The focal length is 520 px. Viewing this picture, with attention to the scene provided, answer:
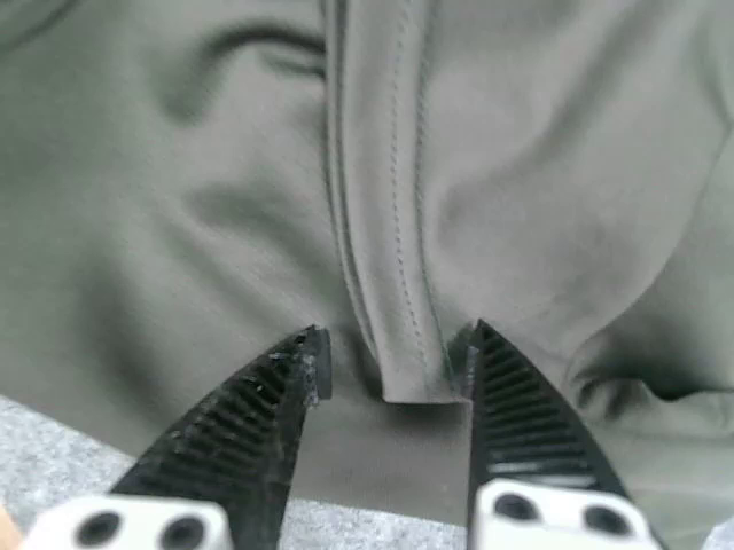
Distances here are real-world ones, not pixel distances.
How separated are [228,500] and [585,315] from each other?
10.8 centimetres

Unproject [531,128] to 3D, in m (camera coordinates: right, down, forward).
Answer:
(0.042, -0.034, 0.128)

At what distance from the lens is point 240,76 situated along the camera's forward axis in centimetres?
12.5

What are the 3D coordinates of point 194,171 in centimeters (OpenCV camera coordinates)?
(-4.1, -2.4, 13.0)

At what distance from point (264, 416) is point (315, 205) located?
0.056 metres

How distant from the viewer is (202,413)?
9.9cm

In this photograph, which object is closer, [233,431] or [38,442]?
[233,431]

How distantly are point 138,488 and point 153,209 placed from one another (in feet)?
0.238

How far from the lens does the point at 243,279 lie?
14.0cm

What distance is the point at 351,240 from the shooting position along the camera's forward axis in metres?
0.131

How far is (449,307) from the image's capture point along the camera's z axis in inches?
5.51

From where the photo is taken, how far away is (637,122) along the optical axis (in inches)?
5.11

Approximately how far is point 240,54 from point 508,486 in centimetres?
10.8

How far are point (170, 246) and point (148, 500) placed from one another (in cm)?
7.2

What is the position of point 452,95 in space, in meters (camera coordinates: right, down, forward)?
(0.022, -0.041, 0.124)

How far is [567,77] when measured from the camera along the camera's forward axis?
0.411 feet

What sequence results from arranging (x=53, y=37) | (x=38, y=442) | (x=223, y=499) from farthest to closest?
1. (x=38, y=442)
2. (x=53, y=37)
3. (x=223, y=499)

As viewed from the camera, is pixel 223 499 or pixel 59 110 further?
pixel 59 110

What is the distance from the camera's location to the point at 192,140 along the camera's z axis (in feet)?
0.422

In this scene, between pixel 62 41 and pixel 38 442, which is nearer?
pixel 62 41

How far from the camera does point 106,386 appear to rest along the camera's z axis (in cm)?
14.7

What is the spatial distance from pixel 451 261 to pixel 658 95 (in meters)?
0.065

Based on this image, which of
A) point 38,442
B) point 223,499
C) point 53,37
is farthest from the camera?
point 38,442
